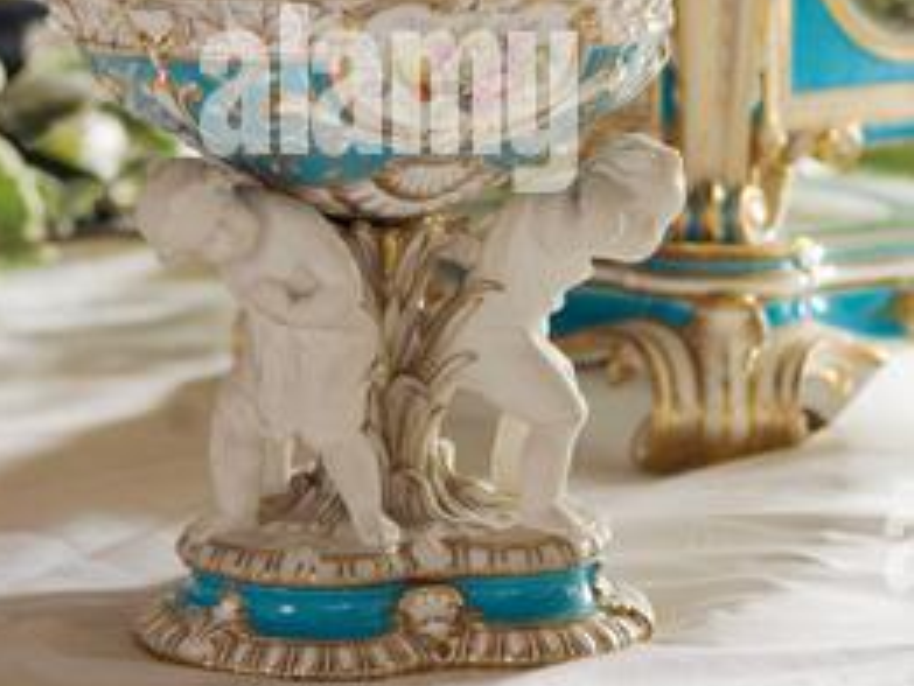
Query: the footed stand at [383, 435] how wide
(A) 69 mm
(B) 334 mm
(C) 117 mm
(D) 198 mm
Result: C
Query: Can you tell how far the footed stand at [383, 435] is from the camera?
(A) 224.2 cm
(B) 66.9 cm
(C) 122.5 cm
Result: C
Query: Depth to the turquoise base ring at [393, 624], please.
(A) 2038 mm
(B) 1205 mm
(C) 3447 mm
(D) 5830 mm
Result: B
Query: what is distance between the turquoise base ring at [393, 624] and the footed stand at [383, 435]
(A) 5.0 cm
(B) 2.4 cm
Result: A
